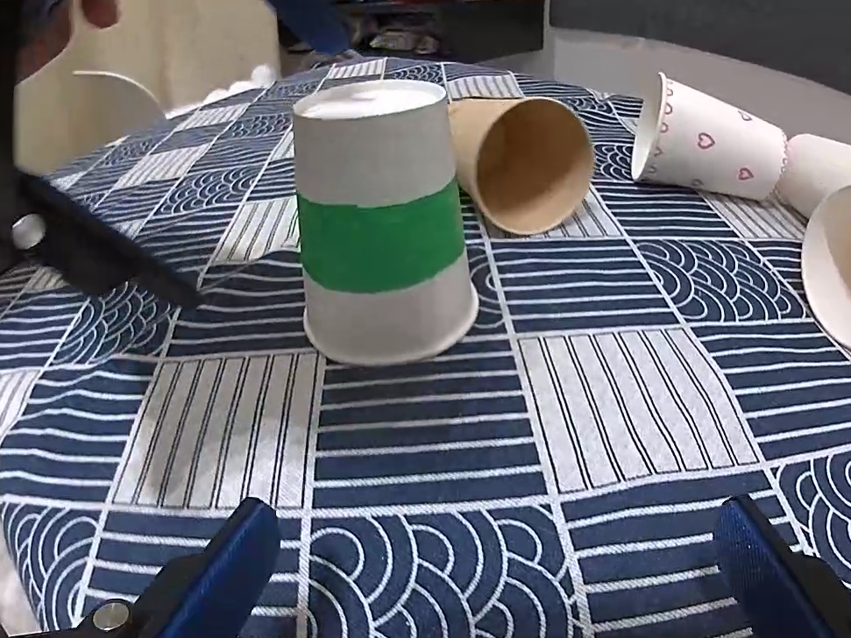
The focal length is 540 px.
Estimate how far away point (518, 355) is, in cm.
20.0
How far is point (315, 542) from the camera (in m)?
0.14
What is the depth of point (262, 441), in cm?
16.6
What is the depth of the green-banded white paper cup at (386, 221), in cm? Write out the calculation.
True span ~ 5.5 cm
Opposite edges: (300, 227), (460, 217)
Span in the image = sqrt((460 - 300)**2 + (227 - 217)**2) = 160 px
Distance from the camera = focal length * true span / span in the image = 540 * 5.5 / 160 = 18.6 cm
